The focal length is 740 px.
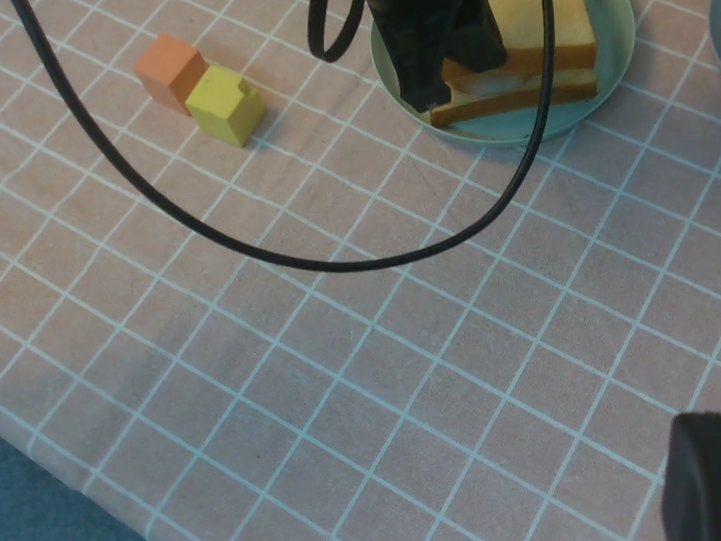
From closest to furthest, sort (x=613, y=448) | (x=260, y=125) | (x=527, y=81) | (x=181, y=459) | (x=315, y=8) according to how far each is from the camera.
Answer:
(x=315, y=8) < (x=613, y=448) < (x=181, y=459) < (x=527, y=81) < (x=260, y=125)

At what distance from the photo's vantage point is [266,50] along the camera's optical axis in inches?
22.85

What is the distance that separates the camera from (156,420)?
472 millimetres

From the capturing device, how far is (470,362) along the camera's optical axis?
45.3 centimetres

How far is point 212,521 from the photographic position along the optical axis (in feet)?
1.444

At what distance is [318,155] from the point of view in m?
0.534

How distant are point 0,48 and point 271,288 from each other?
12.54 inches

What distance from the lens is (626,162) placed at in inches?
19.41

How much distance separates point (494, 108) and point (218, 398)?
27.1 cm

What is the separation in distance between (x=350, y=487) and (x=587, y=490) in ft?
0.451

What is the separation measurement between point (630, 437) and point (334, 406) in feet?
0.584

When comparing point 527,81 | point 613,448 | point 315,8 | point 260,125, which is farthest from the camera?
point 260,125

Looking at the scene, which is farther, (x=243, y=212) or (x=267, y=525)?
(x=243, y=212)

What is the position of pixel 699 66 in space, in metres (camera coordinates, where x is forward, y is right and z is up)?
(0.516, 0.243, 0.147)

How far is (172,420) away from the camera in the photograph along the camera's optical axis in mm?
470

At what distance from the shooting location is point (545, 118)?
0.471 meters

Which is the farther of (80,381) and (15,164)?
(15,164)

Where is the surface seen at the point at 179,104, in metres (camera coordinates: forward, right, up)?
(0.552, -0.129, 0.119)

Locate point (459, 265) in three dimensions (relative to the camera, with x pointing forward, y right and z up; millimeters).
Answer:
(481, 65, 4)

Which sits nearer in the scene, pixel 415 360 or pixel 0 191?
pixel 415 360

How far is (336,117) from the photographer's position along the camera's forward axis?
545 millimetres

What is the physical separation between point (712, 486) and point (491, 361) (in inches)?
14.53

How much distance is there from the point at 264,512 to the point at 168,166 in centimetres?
25.7
